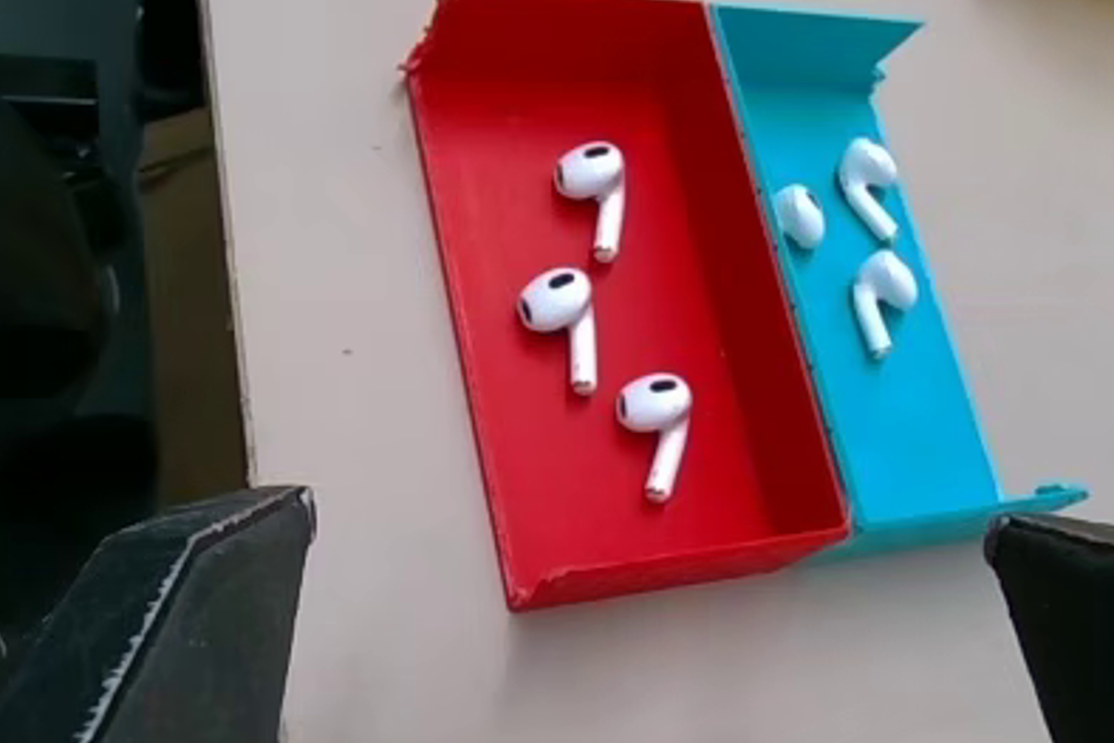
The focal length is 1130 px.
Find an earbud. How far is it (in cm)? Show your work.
Position in the image: (657, 402)
Opposite edges: (654, 374), (654, 501)
Size in the image = 501 − 374 = 127 px
Physical size ≈ 3.1 cm
Distance = focal length × physical size ÷ size in the image = 1130 × 3.1 ÷ 127 = 27.6 cm
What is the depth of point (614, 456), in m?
0.27
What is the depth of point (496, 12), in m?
0.27
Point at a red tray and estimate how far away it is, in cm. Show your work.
Position in the image: (524, 72)
Opposite edges: (453, 306), (769, 245)
Size in the image = √((769 − 453)² + (306 − 245)²) = 322 px
Physical size ≈ 7.9 cm
Distance = focal length × physical size ÷ size in the image = 1130 × 7.9 ÷ 322 = 27.7 cm
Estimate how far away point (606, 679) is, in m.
0.25
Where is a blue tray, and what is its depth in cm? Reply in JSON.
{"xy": [914, 459], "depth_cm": 29.8}
